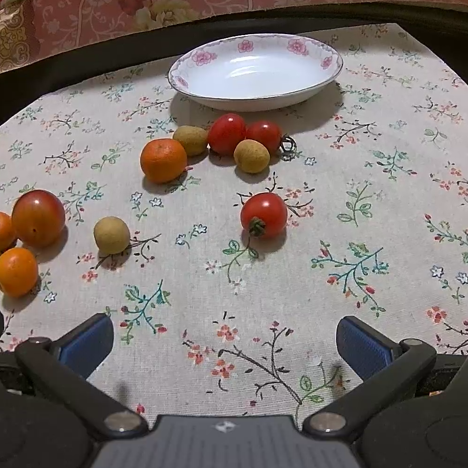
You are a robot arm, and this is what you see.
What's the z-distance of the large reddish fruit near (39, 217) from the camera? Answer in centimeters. 22.0 cm.
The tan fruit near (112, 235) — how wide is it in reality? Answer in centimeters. 2.4 cm.
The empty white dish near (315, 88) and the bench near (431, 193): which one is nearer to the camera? The bench.
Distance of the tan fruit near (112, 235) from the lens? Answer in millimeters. 217 mm.
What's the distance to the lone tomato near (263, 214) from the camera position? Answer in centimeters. 20.7 cm.
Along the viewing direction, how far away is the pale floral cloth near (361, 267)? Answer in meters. 0.196 m.
